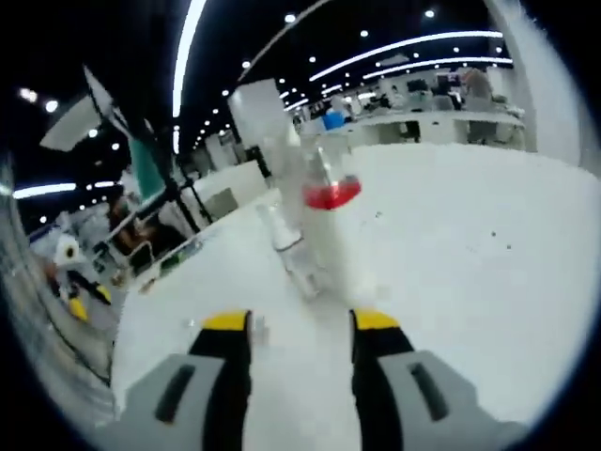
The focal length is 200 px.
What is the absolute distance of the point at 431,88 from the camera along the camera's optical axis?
10.077ft

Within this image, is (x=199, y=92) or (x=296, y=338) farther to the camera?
(x=199, y=92)

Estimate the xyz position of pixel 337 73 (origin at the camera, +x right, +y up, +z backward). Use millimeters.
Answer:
(1087, 4448, -4488)

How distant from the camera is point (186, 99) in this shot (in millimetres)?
3201

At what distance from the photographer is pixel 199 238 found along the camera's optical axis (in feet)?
1.789

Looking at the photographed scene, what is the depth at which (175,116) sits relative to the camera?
3.595 meters

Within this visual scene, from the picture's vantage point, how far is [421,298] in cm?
15.8

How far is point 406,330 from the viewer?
13.8 cm

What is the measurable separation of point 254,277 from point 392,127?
3033 mm

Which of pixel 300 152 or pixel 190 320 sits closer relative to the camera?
pixel 300 152

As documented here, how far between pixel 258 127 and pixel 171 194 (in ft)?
13.301

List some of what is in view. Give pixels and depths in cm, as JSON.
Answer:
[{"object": "red-banded bottle", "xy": [329, 235], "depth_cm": 13.9}]

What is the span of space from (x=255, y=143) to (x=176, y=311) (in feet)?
15.319

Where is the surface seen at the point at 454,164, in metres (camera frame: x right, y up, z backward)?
(0.400, 0.155, -0.381)

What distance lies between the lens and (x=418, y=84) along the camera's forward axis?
337.9cm

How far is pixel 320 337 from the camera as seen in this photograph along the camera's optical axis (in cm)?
16.7

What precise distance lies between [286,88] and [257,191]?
4.059 meters

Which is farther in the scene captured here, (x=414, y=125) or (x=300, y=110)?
(x=300, y=110)
